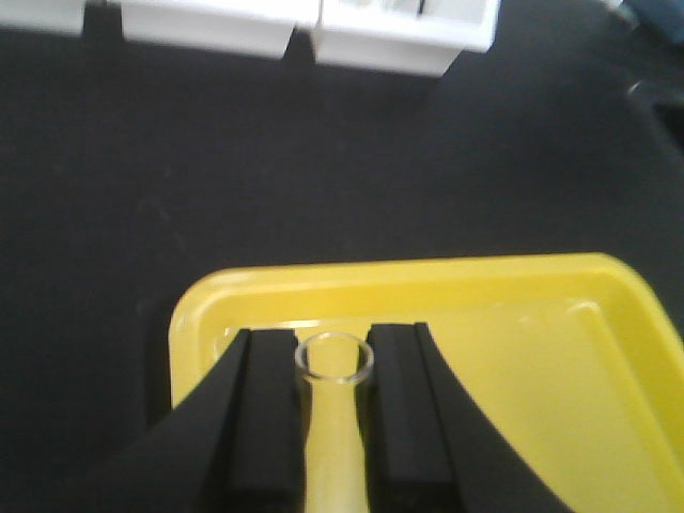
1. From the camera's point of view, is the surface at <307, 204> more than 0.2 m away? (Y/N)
Y
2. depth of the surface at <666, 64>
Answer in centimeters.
approximately 65.8 cm
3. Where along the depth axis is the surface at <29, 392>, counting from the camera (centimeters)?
approximately 26.4 cm
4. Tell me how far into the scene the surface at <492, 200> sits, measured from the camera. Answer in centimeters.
approximately 43.6 cm
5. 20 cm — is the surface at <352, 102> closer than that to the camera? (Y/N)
N
